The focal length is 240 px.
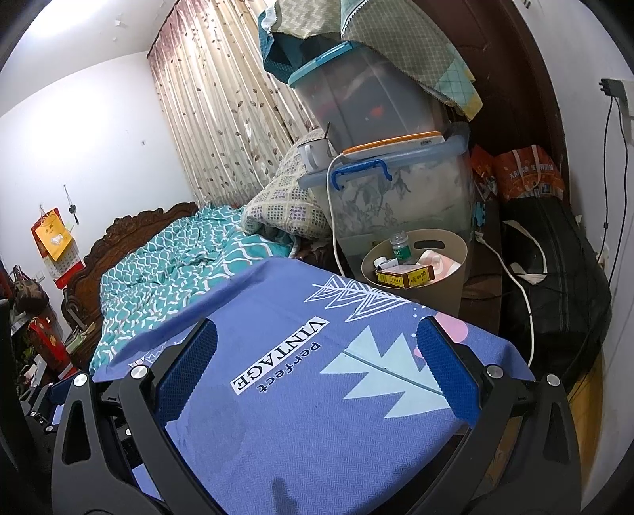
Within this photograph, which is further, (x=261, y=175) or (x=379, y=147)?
(x=261, y=175)

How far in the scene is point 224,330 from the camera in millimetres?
477

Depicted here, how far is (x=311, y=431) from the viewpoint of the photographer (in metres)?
0.20

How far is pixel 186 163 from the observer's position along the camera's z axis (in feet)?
7.55

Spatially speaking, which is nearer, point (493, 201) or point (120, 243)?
point (493, 201)

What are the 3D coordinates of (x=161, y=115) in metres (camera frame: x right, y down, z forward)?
(-1.845, -1.676, 2.107)

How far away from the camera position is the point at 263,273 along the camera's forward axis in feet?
2.19

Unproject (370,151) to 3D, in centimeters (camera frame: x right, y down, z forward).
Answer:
(12.4, -24.3, 52.2)

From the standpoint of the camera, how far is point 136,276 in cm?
154.3

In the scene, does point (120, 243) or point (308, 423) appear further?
point (120, 243)

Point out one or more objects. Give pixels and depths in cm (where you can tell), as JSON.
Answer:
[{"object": "small green-labelled bottle", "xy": [399, 247], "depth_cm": 52.3}, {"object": "yellow-red box", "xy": [403, 275], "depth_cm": 38.2}, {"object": "purple-blue cloth", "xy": [317, 396], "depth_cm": 24.7}, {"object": "beige waste bin", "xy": [443, 273], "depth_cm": 40.9}, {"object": "black bag", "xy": [555, 285]}]

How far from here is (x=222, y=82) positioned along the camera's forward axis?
4.852 feet

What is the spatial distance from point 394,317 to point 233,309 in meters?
0.39

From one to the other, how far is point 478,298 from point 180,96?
2.81 metres

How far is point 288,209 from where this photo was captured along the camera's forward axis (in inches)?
31.76

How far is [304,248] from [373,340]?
0.60m

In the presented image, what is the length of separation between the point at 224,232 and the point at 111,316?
0.96m

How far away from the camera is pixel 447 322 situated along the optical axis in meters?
0.26
